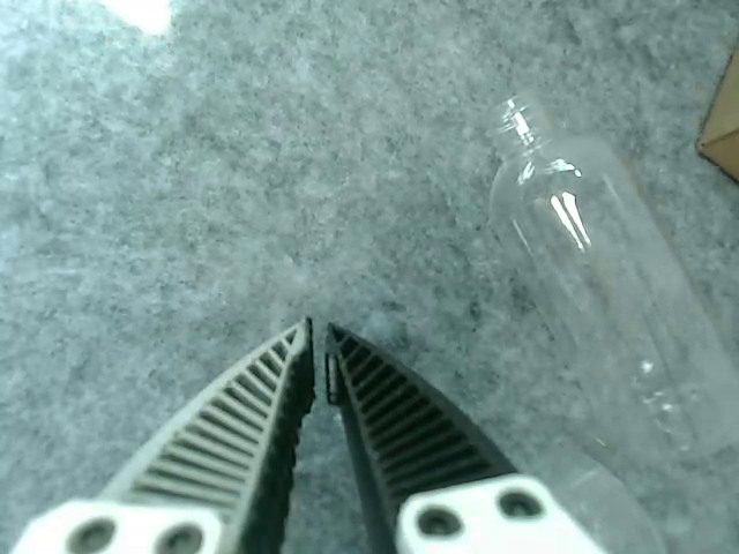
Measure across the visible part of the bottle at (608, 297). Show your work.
Physical size ≈ 12.4 cm
Edge pixels: (502, 106), (695, 454)
Size in pixels = √((695 − 502)² + (454 − 106)²) = 398 px
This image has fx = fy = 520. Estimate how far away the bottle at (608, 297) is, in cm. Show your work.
Depth = focal length × physical size ÷ size in pixels = 520 × 12.4 ÷ 398 = 16.2 cm
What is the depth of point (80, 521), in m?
0.070
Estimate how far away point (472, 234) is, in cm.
15.7
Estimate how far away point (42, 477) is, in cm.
12.3
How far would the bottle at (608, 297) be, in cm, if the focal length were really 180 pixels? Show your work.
Depth = focal length × physical size ÷ size in pixels = 180 × 12.4 ÷ 398 = 5.6 cm
